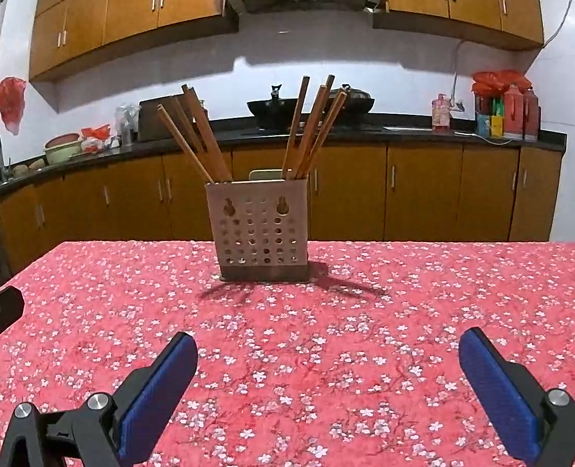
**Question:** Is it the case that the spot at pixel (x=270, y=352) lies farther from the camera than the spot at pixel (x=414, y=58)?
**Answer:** No.

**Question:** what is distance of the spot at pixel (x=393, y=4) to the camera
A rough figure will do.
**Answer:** 1.3m.

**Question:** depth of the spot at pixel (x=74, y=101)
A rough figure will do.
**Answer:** 2.0m.

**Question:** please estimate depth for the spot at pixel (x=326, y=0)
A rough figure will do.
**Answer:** 1.5m.

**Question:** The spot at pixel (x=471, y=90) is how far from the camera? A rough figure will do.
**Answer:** 1.7m.

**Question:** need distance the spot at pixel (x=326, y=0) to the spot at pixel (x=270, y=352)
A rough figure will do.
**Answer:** 2.0m.

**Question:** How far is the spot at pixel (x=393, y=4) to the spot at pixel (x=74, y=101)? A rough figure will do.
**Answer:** 2.4m.

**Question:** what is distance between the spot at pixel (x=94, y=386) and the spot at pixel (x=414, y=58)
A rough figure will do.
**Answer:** 2.2m.

